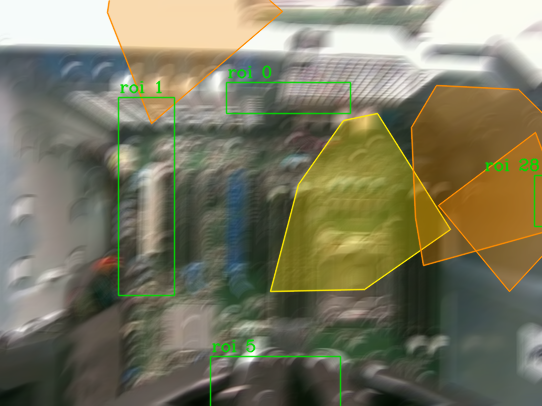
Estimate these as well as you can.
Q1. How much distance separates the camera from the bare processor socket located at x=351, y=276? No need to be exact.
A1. 33cm.

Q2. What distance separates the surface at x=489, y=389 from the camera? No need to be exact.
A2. 26cm.

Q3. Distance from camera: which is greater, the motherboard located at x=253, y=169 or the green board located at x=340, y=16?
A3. The motherboard.

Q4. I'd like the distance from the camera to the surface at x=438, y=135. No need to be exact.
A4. 34cm.

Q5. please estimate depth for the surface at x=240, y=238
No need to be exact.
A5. 33cm.

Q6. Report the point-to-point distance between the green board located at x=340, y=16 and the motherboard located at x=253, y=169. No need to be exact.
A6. 15cm.

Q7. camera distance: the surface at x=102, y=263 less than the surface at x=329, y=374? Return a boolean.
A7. False

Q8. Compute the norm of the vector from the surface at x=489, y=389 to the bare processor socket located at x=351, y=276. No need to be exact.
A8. 14cm.

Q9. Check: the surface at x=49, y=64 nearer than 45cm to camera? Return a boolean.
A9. True

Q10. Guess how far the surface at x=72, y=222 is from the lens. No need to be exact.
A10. 26cm.

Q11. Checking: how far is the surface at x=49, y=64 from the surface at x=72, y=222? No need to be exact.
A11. 12cm.

